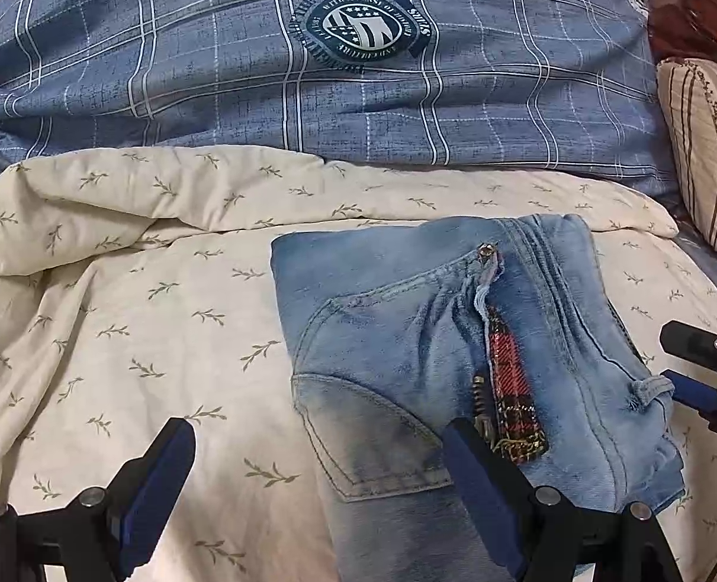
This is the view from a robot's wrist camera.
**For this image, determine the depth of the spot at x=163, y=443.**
3.3in

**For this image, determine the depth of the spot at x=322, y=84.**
13.6in

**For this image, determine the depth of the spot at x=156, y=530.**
2.5in

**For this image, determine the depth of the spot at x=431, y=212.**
12.8in

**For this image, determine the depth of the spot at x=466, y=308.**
6.5in

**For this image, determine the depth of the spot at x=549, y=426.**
5.0in

